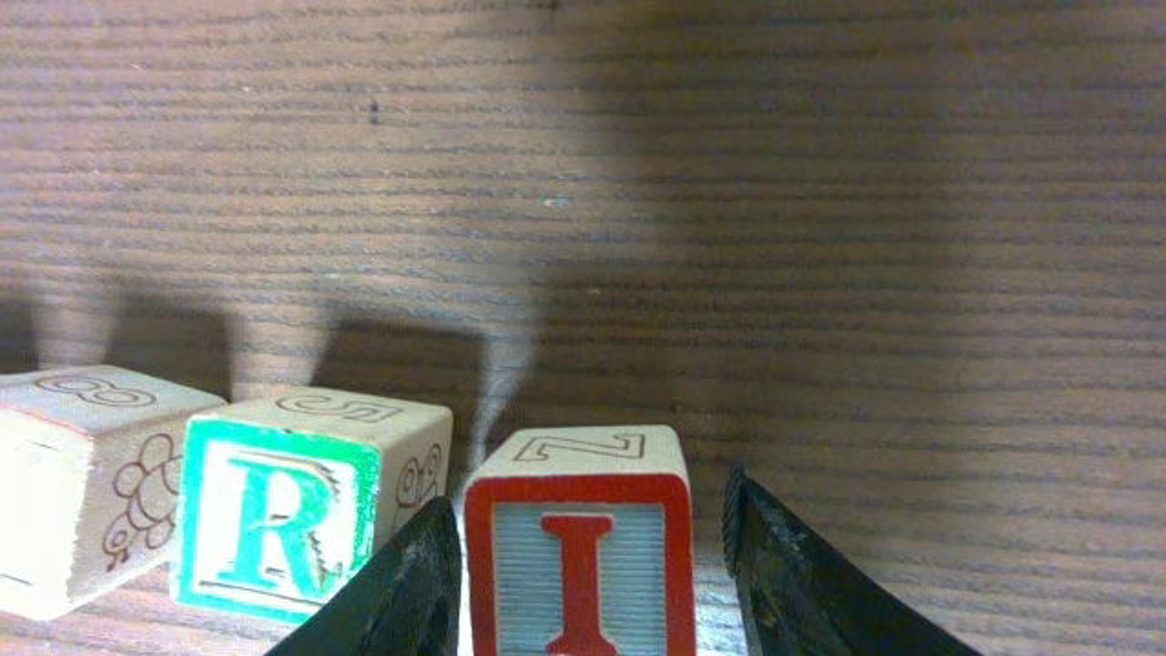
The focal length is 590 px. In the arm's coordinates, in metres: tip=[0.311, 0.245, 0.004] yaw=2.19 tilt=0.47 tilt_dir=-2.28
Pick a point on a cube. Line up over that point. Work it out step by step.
Cube: pixel (317, 463)
Spot straight below the gripper: (576, 542)
Offset right in the picture ≈ -0.035 m
Offset up in the picture ≈ 0.015 m
Picture right, in the arm's axes = (cos(yaw), sin(yaw)) = (cos(2.19), sin(2.19)) = (-0.580, 0.814)
Picture up, in the arm's axes = (-sin(yaw), cos(yaw)) = (-0.814, -0.580)
Move = offset right × picture right + offset up × picture up = -0.035 × (-0.580, 0.814) + 0.015 × (-0.814, -0.580) = (0.008, -0.037) m
Target = tip + move = (0.311, 0.245) + (0.008, -0.037) = (0.319, 0.208) m
Length of the move = √(0.008² + (-0.037)²) = 0.038 m
Lined up to begin with (within 0.02 m)? 0.038 ≥ 0.02, so no
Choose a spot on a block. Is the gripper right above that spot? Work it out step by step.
Block: pixel (576, 492)
Spot straight below the gripper: (576, 542)
Offset right in the picture ≈ 0.001 m
Offset up in the picture ≈ 0.012 m
Picture right, in the arm's axes = (cos(yaw), sin(yaw)) = (cos(2.19), sin(2.19)) = (-0.580, 0.814)
Picture up, in the arm's axes = (-sin(yaw), cos(yaw)) = (-0.814, -0.580)
Move = offset right × picture right + offset up × picture up = 0.001 × (-0.580, 0.814) + 0.012 × (-0.814, -0.580) = (-0.010, -0.006) m
Target = tip + move = (0.311, 0.245) + (-0.010, -0.006) = (0.301, 0.239) m
Length of the move = √((-0.010)² + (-0.006)²) = 0.012 m
Lined up (within 0.02 m)? 0.012 < 0.02, so yes
